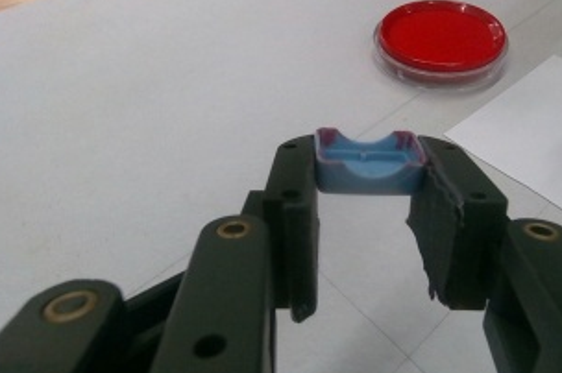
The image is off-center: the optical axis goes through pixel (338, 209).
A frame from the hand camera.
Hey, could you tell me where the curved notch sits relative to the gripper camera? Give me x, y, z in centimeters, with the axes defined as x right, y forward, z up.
0.6, 8.5, 1.0
